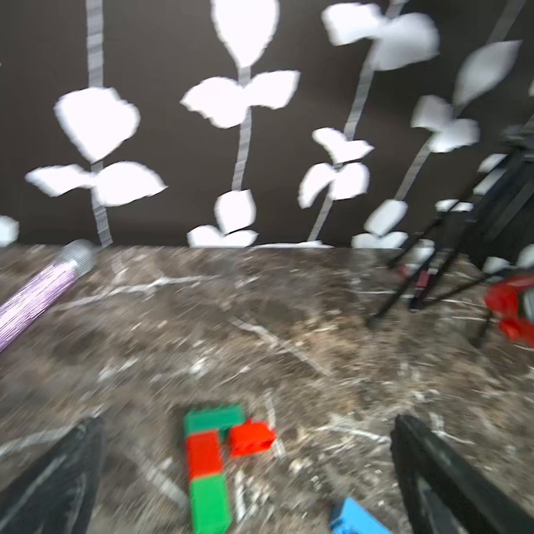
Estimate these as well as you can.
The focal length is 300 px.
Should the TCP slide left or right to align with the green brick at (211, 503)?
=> Left
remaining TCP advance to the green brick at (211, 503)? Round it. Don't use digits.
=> Three inches
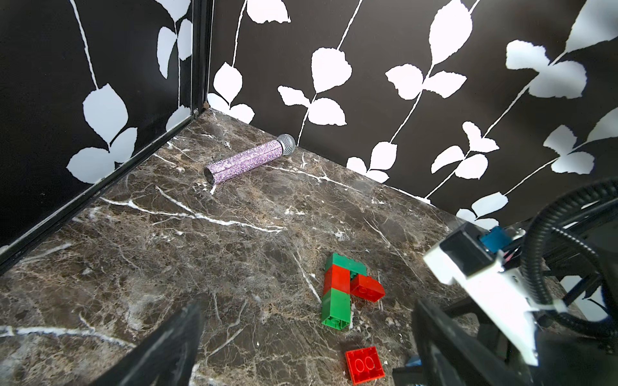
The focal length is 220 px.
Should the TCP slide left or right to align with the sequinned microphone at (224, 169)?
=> Left
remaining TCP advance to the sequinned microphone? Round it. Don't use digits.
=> Twelve inches
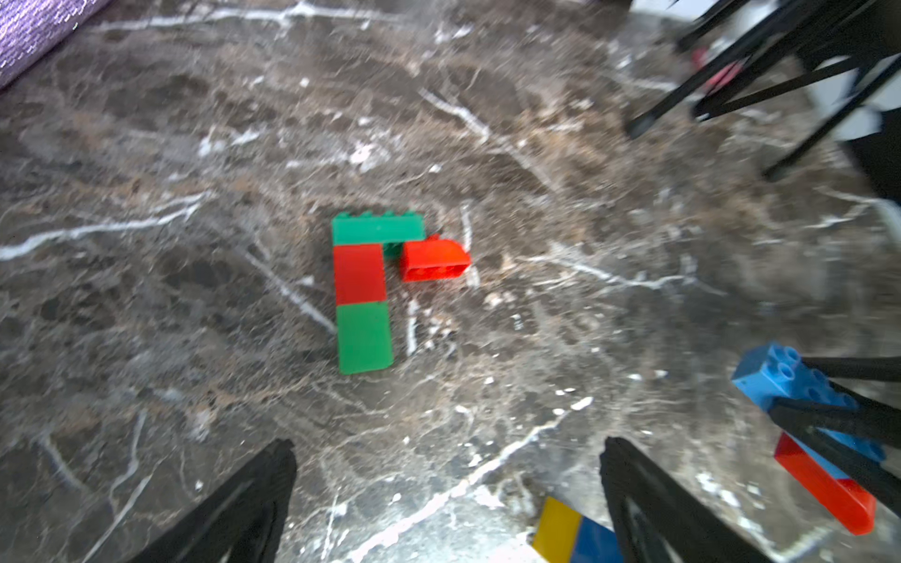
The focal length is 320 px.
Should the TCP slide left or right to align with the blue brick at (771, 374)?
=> Right
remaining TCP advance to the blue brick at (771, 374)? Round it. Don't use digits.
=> Three inches
